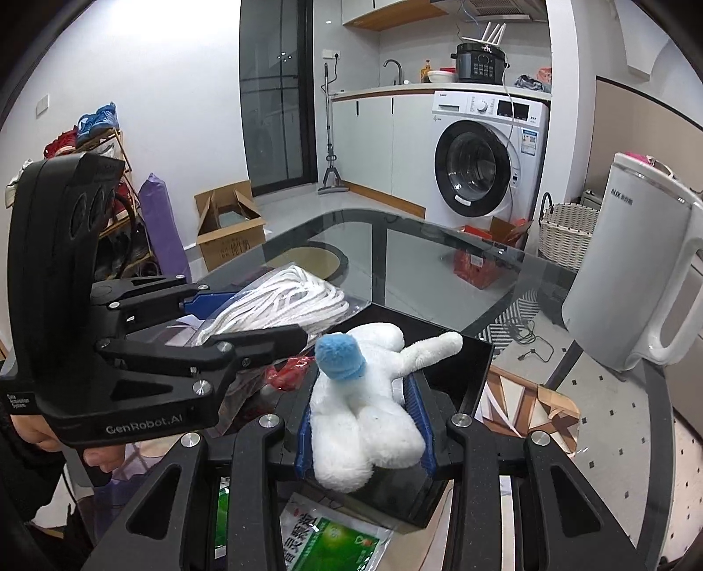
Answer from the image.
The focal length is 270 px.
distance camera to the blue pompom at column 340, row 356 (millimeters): 86
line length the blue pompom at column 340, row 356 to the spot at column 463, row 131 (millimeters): 1315
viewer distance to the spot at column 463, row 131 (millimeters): 1003
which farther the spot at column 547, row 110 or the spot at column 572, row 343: spot at column 547, row 110
